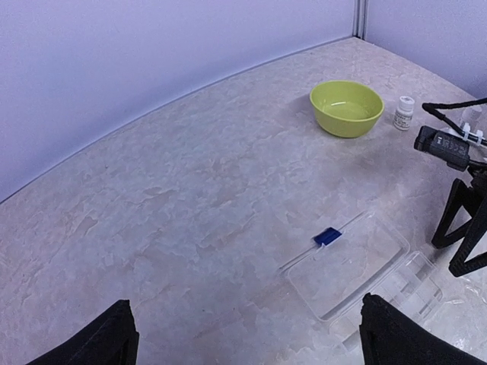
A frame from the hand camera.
In the end effector frame, the vertical misalignment between the approach axis and the small white bottle at pixel <405, 109> is 3 cm up.
The remaining forward travel before the fingers are even with the lid at pixel <332, 279> is 12 cm.
Measured at the fingertips, my distance to the bowl at pixel <347, 106> is 39 cm.
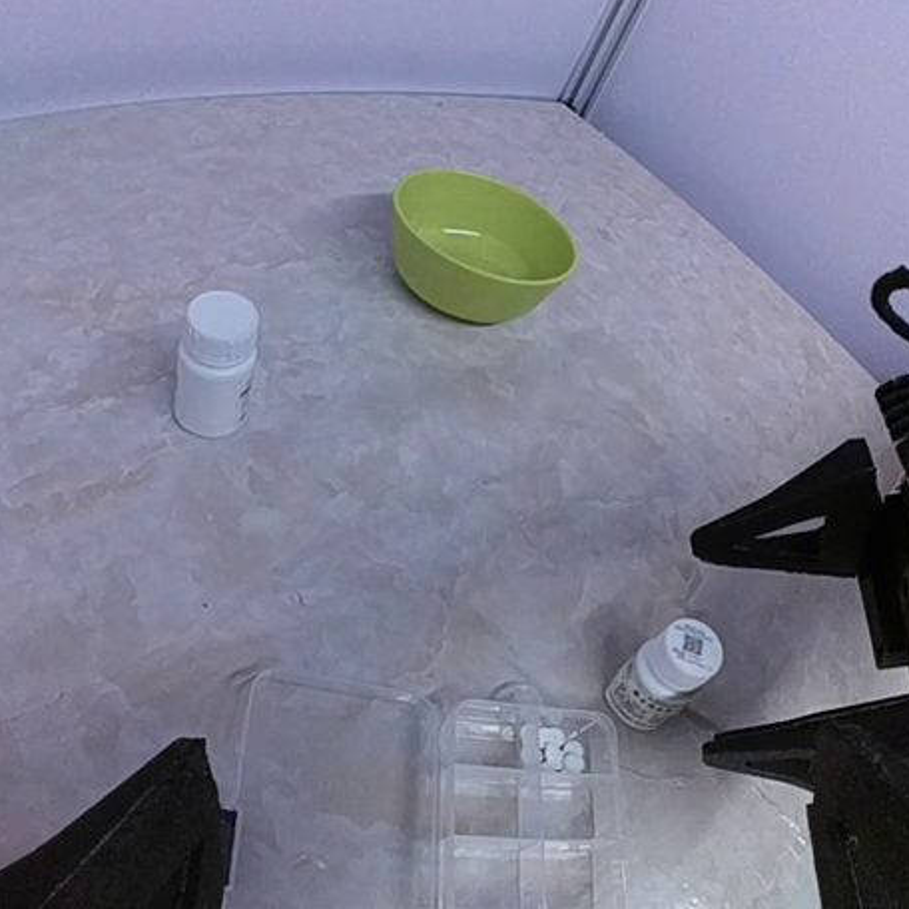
The remaining forward travel before the fingers are even with the small white bottle at pixel <218, 345> is 18 cm.
Measured at the fingertips, my distance to the bowl at pixel <493, 242> is 39 cm.
